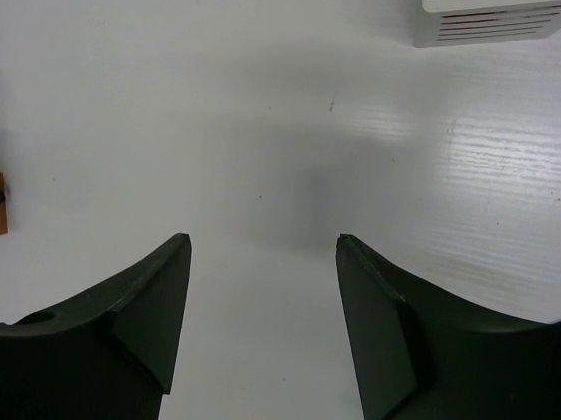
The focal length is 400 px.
gripper has to go left to reach the white square slatted basket at (538, 21)? (Y/N)
Answer: N
Along the approach vector, what's the offset from the TCP to the white square slatted basket at (538, 21)?
Answer: 9.6 cm
